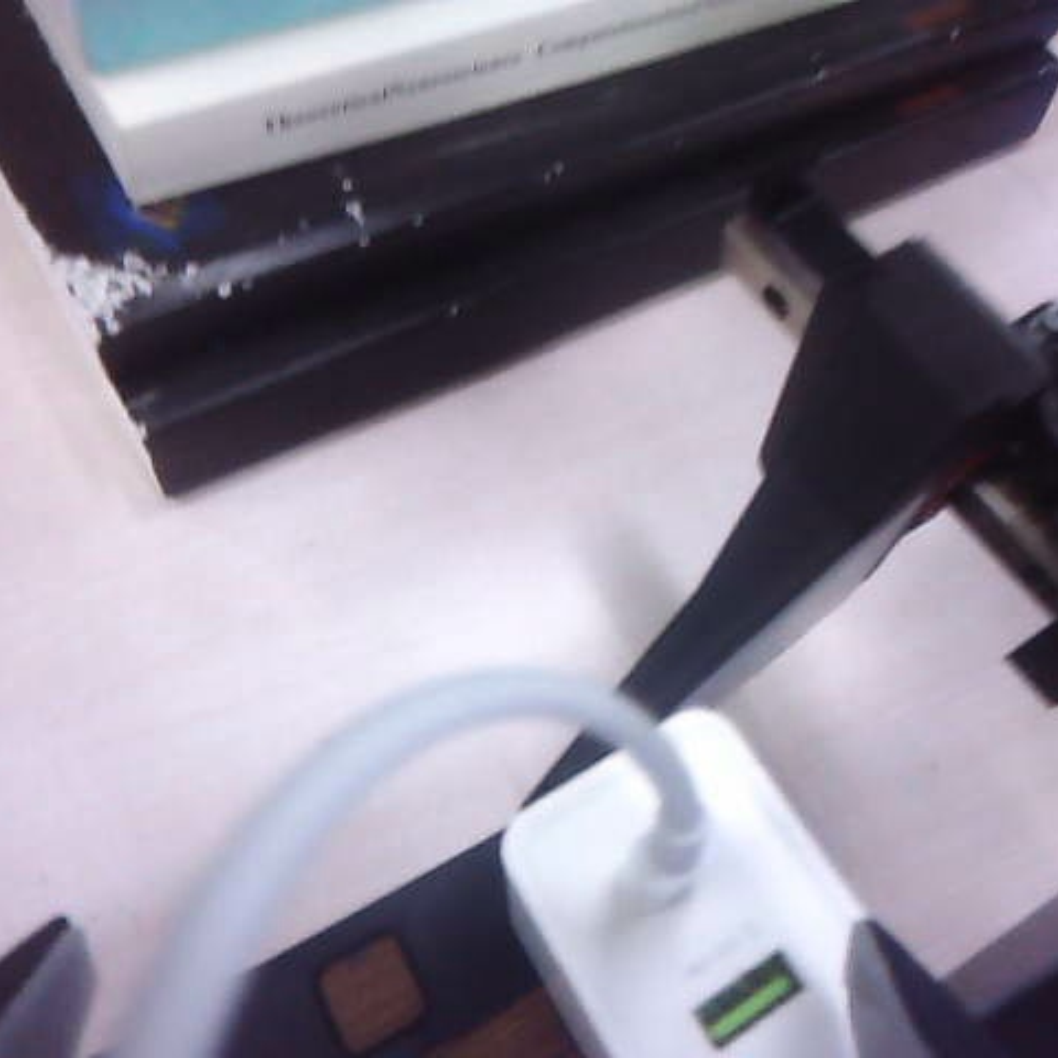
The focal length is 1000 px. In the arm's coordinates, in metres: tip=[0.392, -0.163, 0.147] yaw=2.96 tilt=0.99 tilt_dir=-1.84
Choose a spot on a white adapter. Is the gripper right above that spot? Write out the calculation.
White adapter: pixel (730, 968)
Spot straight below the gripper: (431, 985)
Error right in the image ≈ 0.031 m
Error up in the image ≈ 0.000 m
Image right, in the arm's axes = (cos(yaw), sin(yaw)) = (cos(2.96), sin(2.96)) = (-0.984, 0.181)
Image up, in the arm's axes = (-sin(yaw), cos(yaw)) = (-0.181, -0.984)
Move = error right * image right + error up * image up = 0.031 * (-0.984, 0.181) + 0.000 * (-0.181, -0.984) = (-0.031, 0.006) m
Target = tip + move = (0.392, -0.163) + (-0.031, 0.006) = (0.361, -0.157) m
Length of the move = sqrt((-0.031)^2 + 0.006^2) = 0.032 m
Lined up (within 0.02 m)? 0.032 >= 0.02, so no
